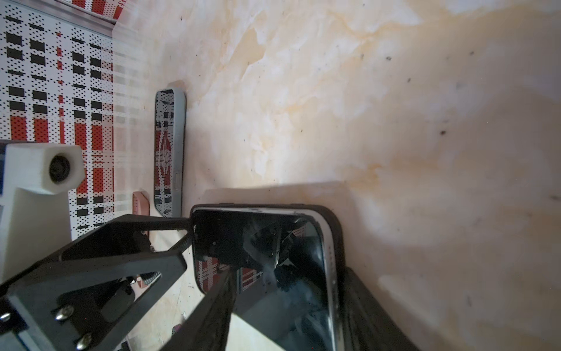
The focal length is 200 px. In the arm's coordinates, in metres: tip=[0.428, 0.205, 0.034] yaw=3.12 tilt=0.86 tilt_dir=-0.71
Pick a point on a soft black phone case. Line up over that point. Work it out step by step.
Soft black phone case: at (336, 234)
Going straight down, the gripper lands at: (288, 279)
Offset right in the picture ~ 0.021 m
Offset up in the picture ~ 0.022 m
Picture right, in the arm's axes = (cos(yaw), sin(yaw)) = (cos(3.12), sin(3.12)) = (-1.000, 0.022)
Picture up, in the arm's axes = (-sin(yaw), cos(yaw)) = (-0.022, -1.000)
Move = offset right * picture right + offset up * picture up = 0.021 * (-1.000, 0.022) + 0.022 * (-0.022, -1.000) = (-0.021, -0.022) m
Goal = tip + move = (0.428, 0.205) + (-0.021, -0.022) = (0.407, 0.183) m
Distance to move = sqrt((-0.021)**2 + (-0.022)**2) = 0.030 m
Lined up already (within 0.02 m)? 0.030 >= 0.02, so no
